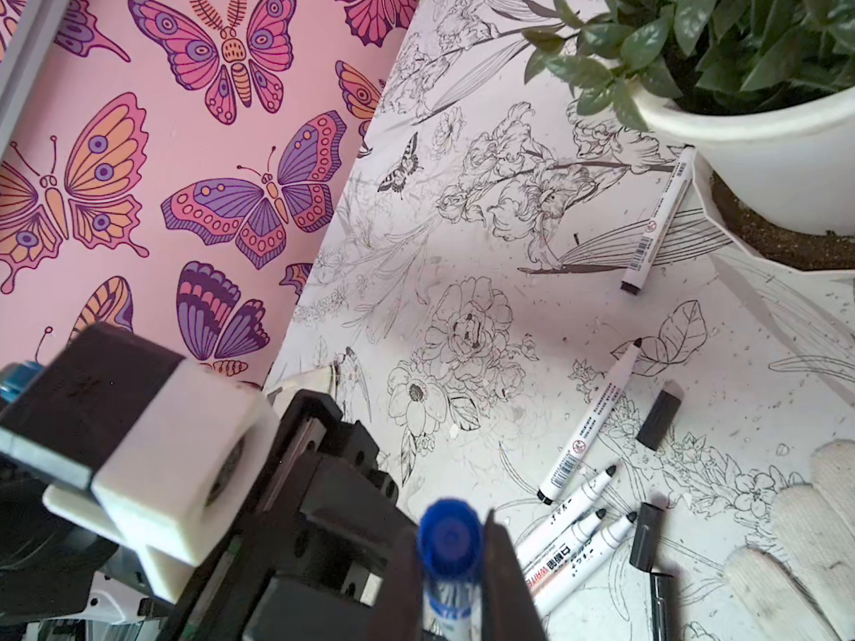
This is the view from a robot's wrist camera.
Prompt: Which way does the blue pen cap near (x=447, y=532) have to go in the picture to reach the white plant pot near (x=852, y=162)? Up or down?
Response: up

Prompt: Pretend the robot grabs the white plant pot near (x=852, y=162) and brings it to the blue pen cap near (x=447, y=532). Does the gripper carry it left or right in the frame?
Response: left

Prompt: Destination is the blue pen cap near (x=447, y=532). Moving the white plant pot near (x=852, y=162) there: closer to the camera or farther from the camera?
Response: closer

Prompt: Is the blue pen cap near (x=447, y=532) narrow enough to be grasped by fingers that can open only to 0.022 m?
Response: yep

